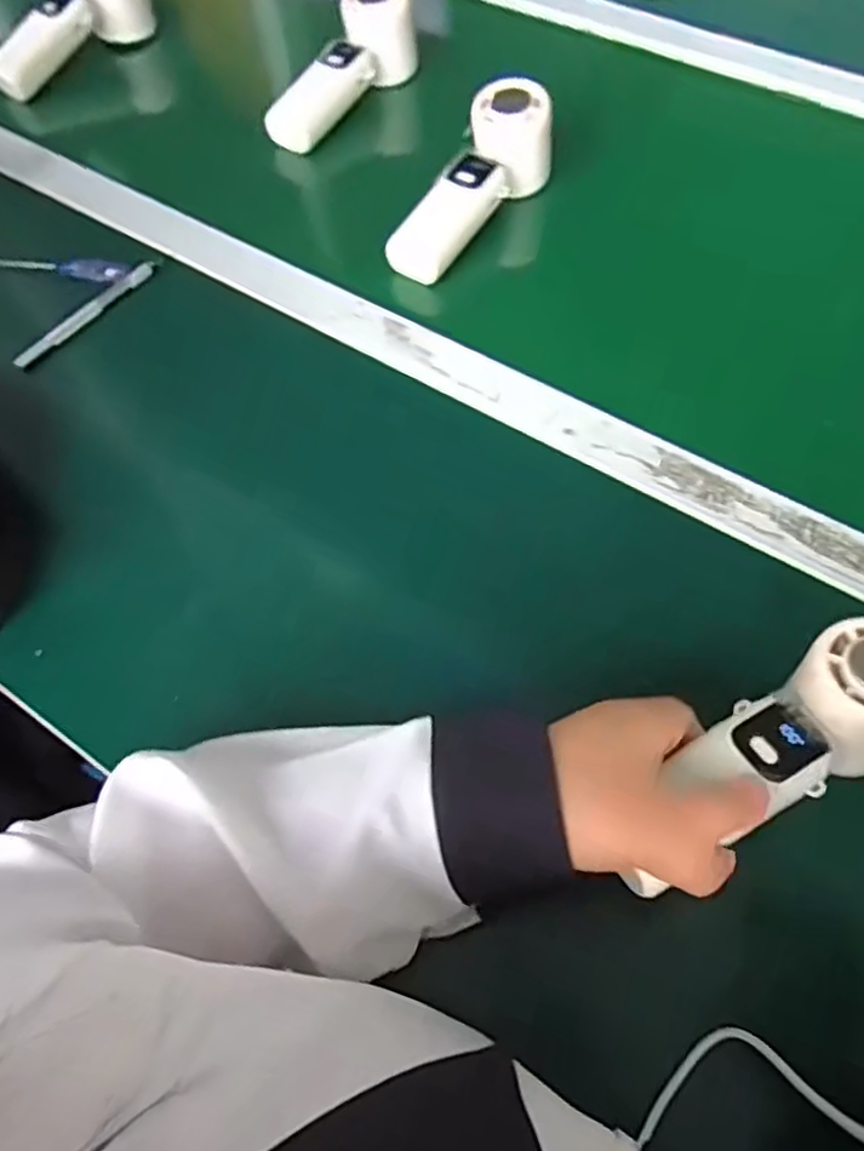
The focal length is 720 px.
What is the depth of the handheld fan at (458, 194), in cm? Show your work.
Edge pixels: (542, 85), (421, 285)
Actual size ~ 16.7 cm
Apparent size = sqrt((542 - 421)**2 + (285 - 85)**2) = 234 px
Distance = focal length * actual size / apparent size = 720 * 16.7 / 234 = 51.4 cm
